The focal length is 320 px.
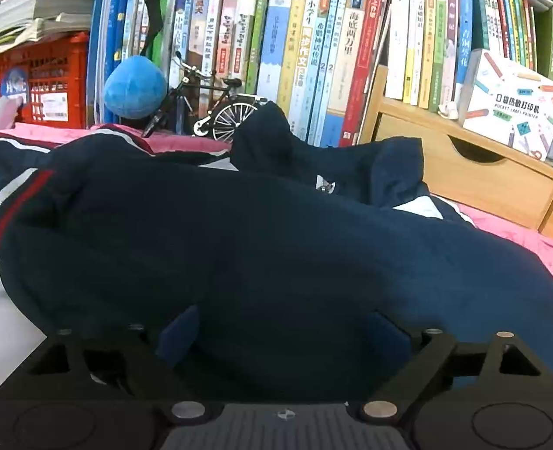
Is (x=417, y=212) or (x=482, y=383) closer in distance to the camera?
(x=482, y=383)

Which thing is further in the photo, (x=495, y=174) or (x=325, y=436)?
(x=495, y=174)

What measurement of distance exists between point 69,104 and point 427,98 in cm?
46.2

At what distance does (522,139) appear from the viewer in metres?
0.28

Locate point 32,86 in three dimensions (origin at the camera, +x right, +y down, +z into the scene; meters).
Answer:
(-0.371, -0.213, 0.362)

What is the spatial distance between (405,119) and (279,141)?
0.13 meters

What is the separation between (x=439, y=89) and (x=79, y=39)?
0.45 metres

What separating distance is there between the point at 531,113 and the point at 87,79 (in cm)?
53.0

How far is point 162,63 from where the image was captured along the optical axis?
0.34 m

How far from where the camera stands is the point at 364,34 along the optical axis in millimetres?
288

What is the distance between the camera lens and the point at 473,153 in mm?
295

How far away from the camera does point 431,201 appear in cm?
25.5

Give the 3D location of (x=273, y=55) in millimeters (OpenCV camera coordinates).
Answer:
(-4, -201, 353)

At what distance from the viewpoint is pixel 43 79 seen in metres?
0.35

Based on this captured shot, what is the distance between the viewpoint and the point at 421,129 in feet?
1.00

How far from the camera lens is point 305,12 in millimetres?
308

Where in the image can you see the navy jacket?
[261, 242]

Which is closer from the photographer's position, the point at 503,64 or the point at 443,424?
the point at 443,424
